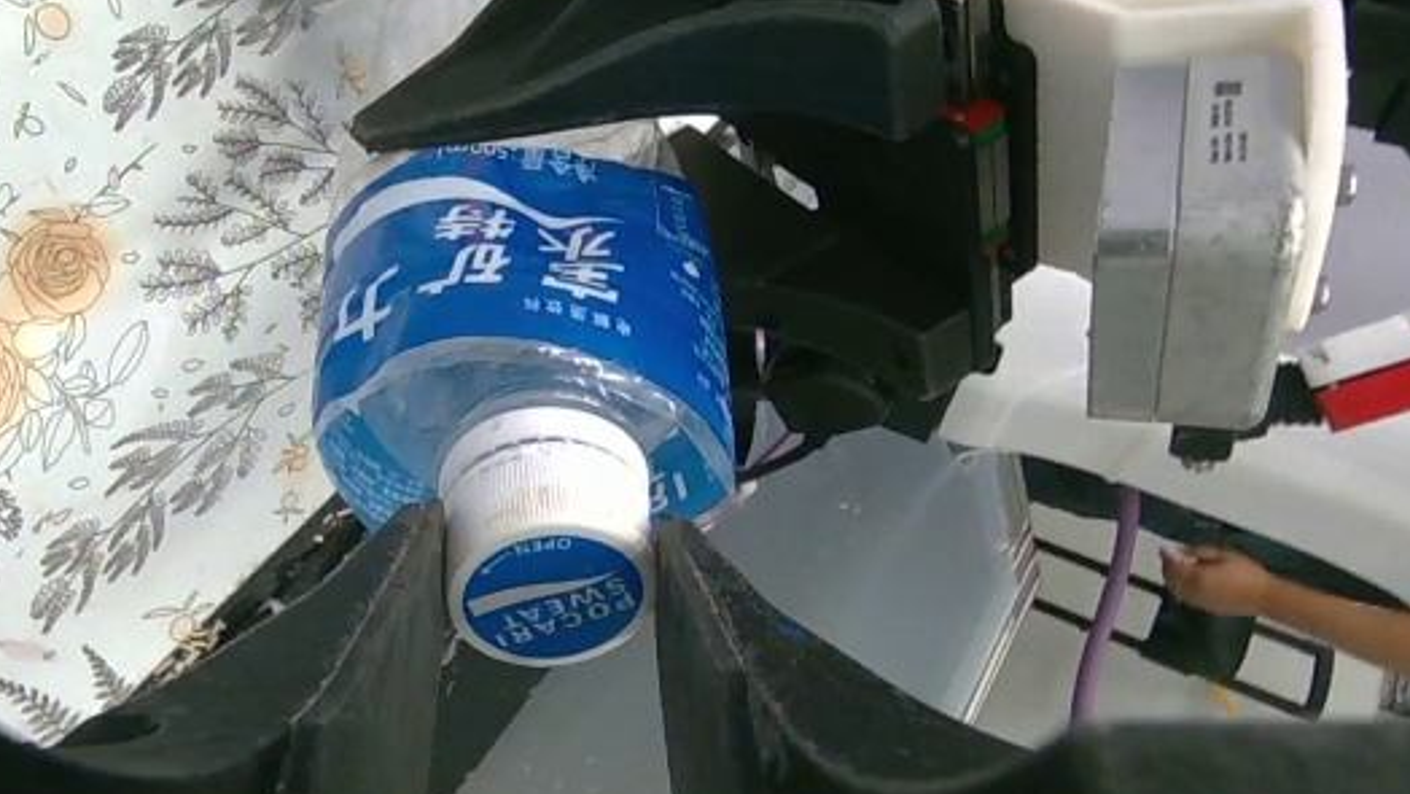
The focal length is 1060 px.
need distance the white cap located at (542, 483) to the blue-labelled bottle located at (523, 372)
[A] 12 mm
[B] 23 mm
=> B
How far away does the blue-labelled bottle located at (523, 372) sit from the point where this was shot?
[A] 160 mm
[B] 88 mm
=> A
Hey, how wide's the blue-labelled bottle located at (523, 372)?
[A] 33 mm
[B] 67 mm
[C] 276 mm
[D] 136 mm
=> B
